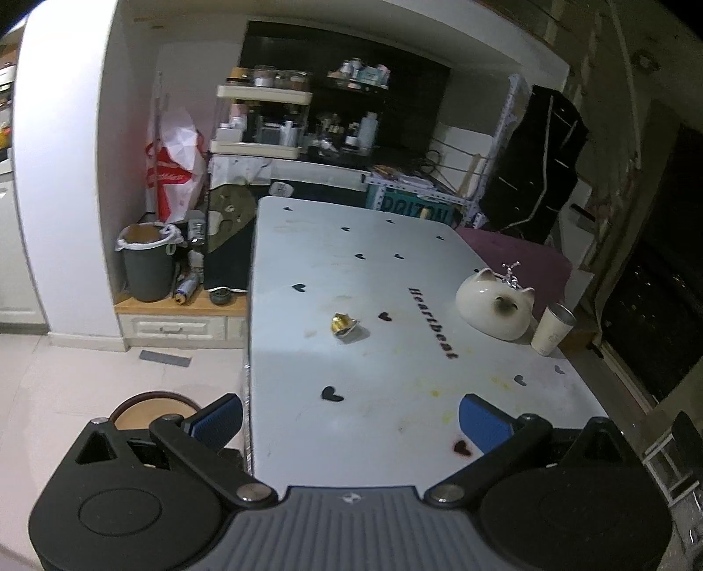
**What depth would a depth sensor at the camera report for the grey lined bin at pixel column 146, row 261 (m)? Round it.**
1.04

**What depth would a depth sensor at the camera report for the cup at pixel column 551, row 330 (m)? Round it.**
0.59

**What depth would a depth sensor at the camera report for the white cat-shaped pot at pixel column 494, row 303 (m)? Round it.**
0.60

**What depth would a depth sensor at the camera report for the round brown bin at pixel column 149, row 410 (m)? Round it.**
0.60

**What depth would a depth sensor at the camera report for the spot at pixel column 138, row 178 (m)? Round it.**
1.12

